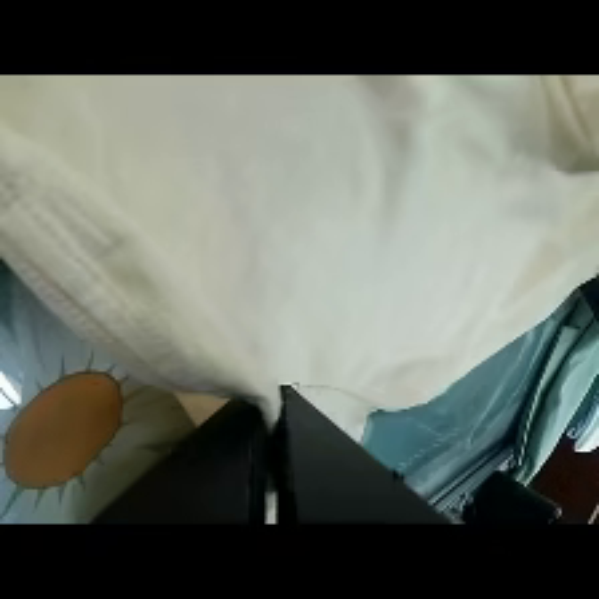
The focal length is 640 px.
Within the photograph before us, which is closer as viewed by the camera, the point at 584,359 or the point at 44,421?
the point at 44,421

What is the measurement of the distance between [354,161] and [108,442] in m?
0.13

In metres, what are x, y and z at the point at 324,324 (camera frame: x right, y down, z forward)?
(0.019, 0.006, 0.272)

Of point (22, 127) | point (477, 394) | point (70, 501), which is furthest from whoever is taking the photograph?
point (477, 394)

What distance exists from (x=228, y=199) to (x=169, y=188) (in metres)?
0.03

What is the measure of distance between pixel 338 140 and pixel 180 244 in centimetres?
7.5

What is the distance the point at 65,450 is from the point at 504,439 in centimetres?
61.9

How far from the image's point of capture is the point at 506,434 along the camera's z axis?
2.346 ft

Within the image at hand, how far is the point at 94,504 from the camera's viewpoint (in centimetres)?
21.0

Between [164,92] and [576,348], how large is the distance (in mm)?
649

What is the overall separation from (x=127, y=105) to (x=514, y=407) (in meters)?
0.62

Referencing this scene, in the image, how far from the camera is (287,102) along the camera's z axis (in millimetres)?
204

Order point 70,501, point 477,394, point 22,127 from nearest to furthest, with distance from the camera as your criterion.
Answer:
point 22,127, point 70,501, point 477,394

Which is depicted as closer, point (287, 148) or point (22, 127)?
point (22, 127)

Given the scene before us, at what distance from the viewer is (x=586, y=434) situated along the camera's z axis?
1068 millimetres

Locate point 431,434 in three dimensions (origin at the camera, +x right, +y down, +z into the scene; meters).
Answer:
(0.117, 0.095, 0.491)

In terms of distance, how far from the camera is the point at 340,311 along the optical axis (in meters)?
0.28

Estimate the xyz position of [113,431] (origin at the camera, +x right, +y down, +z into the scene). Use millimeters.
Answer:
(-52, 38, 202)

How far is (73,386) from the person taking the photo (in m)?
0.18

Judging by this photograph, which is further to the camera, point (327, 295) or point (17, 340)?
point (327, 295)

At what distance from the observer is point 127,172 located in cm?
17.0

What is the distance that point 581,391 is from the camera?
0.77m

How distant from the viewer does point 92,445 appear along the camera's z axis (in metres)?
0.20
